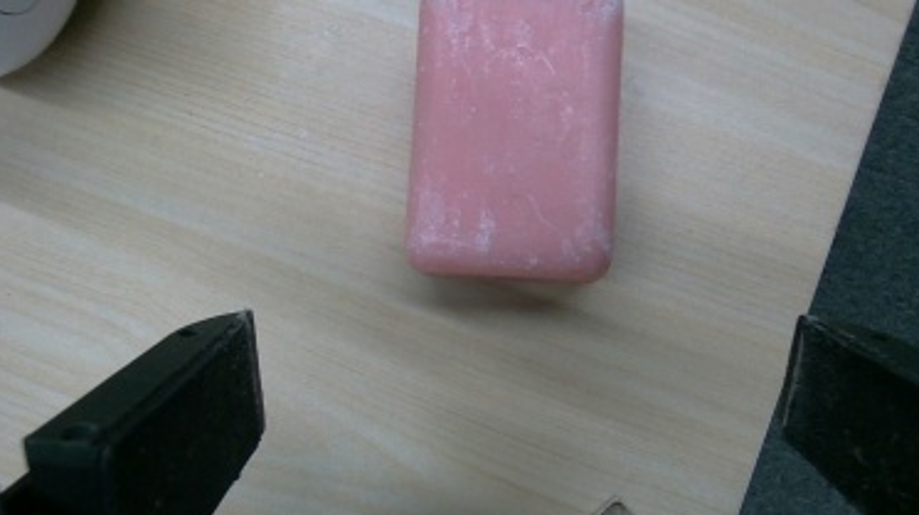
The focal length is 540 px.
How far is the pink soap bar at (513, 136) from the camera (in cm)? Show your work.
Actual size ≈ 5.1 cm
Edge pixels: (413, 132), (618, 142)
Size in the image = sqrt((618 - 413)^2 + (142 - 132)^2) = 205 px
Depth = focal length * actual size / size in the image = 540 * 5.1 / 205 = 13.4 cm
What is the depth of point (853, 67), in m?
0.16
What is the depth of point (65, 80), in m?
0.17
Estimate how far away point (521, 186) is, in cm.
13.0
